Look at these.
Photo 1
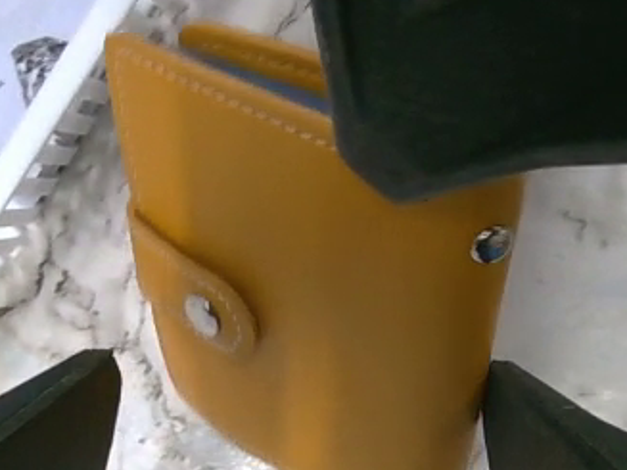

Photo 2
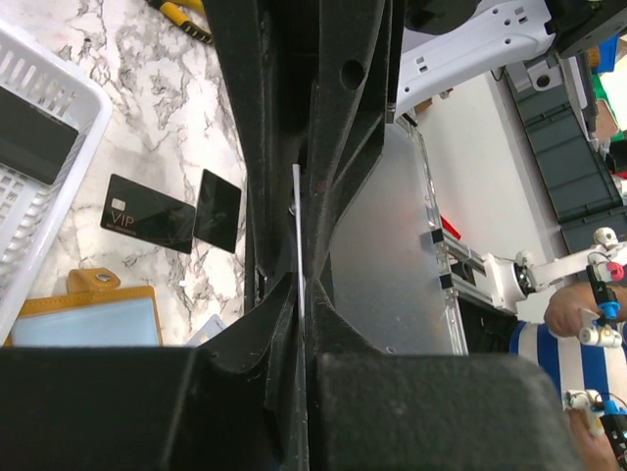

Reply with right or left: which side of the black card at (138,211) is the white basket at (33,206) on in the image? Left
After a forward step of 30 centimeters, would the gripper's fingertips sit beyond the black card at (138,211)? Yes
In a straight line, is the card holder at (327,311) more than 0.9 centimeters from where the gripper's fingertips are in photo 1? Yes
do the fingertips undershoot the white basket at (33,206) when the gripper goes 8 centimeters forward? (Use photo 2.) Yes
